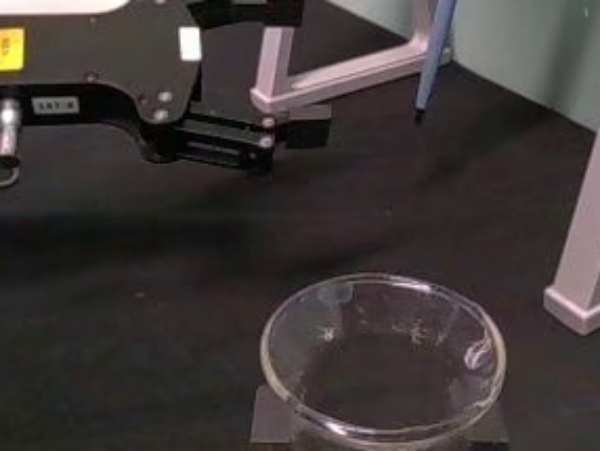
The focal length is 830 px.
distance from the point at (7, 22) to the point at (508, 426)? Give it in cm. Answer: 26.2
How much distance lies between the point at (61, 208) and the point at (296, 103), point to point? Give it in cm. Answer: 18.2
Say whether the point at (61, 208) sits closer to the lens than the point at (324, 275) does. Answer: No.
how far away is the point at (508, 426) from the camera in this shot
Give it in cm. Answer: 33.1
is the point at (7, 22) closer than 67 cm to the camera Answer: Yes.
